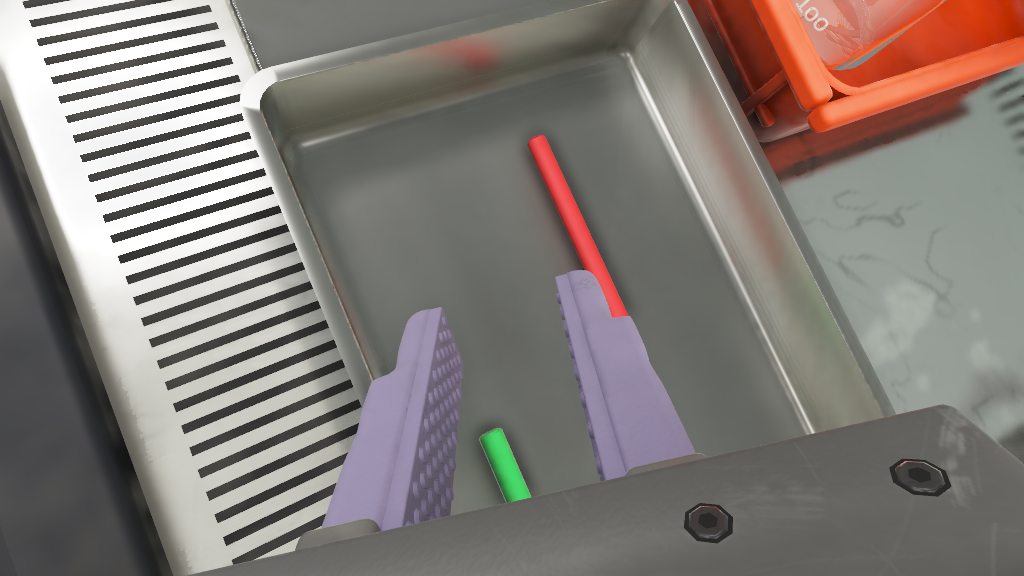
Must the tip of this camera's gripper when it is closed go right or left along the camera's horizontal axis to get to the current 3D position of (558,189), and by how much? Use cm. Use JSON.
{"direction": "right", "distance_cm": 2.4}

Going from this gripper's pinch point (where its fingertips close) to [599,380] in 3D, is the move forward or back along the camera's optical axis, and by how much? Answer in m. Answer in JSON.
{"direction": "back", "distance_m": 0.052}

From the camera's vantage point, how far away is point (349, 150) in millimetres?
257

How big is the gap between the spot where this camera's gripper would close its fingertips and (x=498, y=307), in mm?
106

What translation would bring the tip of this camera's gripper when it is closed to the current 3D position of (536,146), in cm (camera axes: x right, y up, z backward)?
(1.3, 7.9, -11.7)

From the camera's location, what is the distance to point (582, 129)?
0.289 m

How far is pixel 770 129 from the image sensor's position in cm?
29.5

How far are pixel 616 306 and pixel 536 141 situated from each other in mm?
90

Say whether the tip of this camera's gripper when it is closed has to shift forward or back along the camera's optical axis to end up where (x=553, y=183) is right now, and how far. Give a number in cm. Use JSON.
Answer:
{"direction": "forward", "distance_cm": 11.5}

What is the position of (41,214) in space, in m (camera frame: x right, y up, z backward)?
(-0.189, 0.030, -0.219)

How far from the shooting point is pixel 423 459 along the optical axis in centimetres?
10.0

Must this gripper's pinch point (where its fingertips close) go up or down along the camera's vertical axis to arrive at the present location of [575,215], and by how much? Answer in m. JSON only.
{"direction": "up", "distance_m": 0.045}

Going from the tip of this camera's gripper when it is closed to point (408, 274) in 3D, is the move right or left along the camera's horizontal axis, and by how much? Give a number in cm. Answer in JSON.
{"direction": "left", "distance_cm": 4.6}

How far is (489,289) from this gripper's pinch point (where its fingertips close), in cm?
10.8

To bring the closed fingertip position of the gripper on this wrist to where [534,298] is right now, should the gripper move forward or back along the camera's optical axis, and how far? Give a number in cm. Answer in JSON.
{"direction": "forward", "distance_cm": 11.1}

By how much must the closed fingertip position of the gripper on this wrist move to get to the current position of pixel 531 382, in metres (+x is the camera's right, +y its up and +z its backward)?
(0.010, -0.035, -0.102)

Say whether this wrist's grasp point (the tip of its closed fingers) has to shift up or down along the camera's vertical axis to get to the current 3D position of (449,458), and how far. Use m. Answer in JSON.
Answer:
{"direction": "down", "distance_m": 0.028}

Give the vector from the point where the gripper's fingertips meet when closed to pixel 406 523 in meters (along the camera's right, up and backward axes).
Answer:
(-0.015, -0.028, 0.067)
